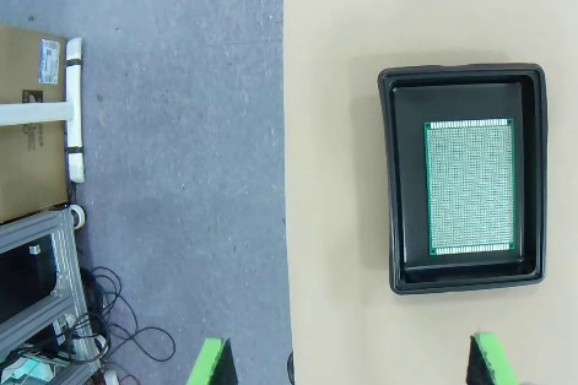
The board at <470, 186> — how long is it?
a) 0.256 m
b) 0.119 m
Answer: b
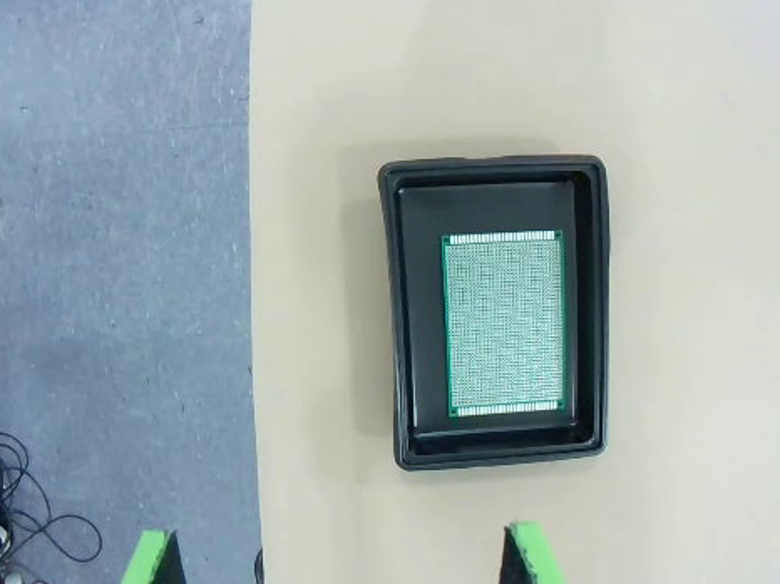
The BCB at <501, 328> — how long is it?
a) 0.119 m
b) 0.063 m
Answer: a
